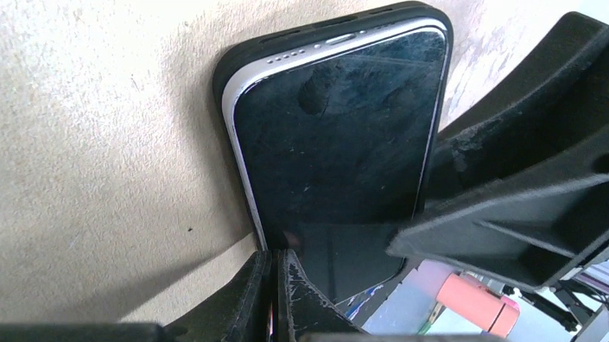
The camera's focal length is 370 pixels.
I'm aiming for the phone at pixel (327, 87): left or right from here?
right
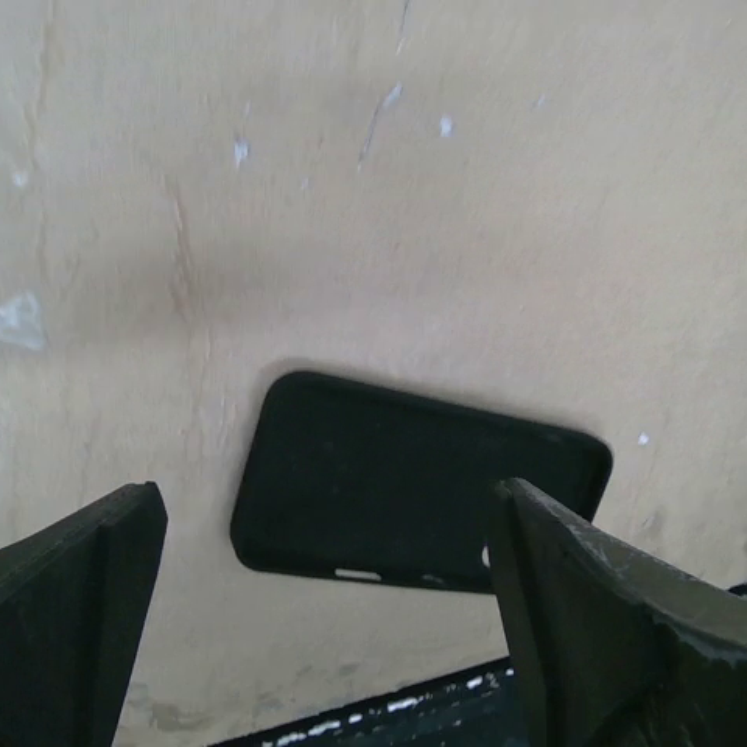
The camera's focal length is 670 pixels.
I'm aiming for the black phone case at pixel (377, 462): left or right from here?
right
